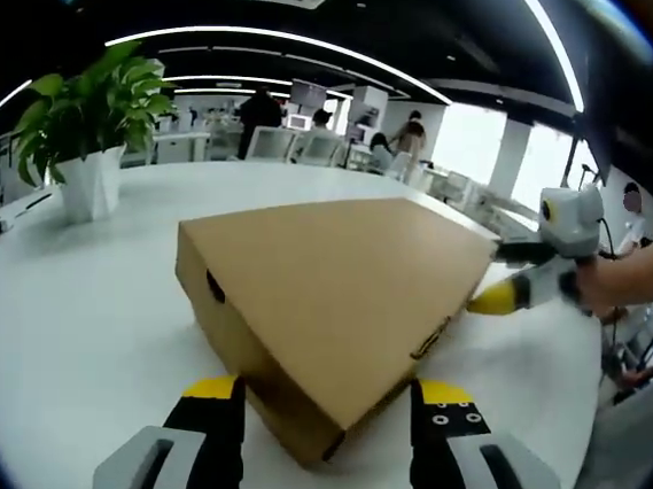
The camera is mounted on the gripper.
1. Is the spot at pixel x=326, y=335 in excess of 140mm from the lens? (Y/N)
N.
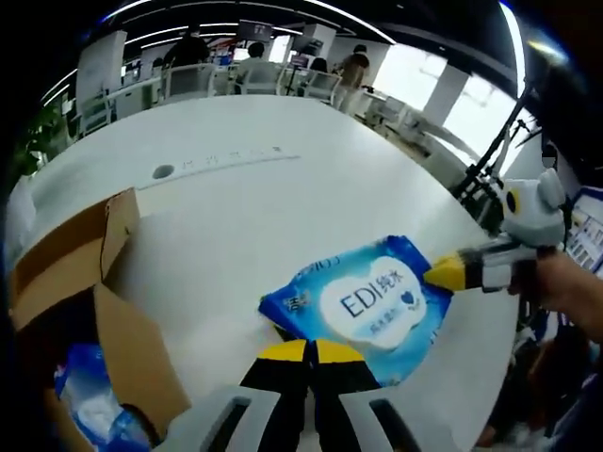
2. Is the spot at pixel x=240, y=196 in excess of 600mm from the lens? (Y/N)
N.
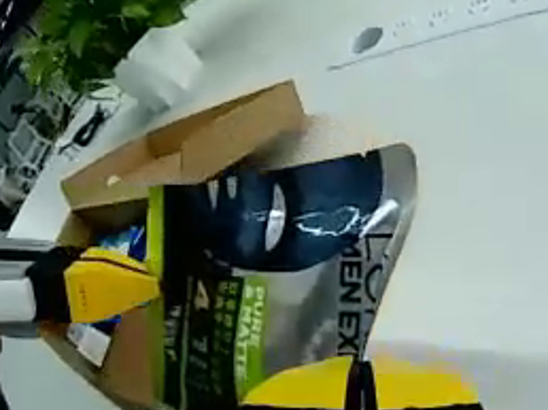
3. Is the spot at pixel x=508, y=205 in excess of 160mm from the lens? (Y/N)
Y.
